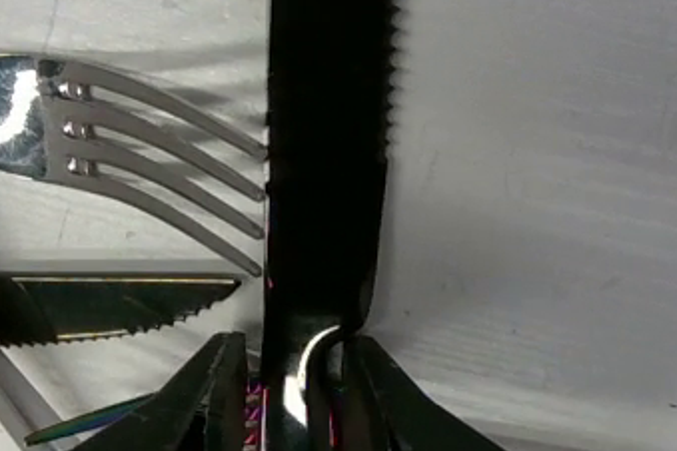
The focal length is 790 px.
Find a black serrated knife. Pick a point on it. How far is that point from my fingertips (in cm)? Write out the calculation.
Where the fingertips would meet: pixel (290, 352), depth ≈ 14.9 cm
Black serrated knife: pixel (328, 66), depth ≈ 12.2 cm
Forward = object depth − fingertip depth = 12.2 − 14.9 = -2.7 cm
Right of the fingertips ≈ 0.6 cm
Down from the fingertips ≈ -4.8 cm
Straight-line distance = √(forward² + right² + down²) = √((-2.7)² + 0.6² + (-4.8)²) = 5.5 cm
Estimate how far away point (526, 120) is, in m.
0.121
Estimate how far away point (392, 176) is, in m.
0.130
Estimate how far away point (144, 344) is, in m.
0.159
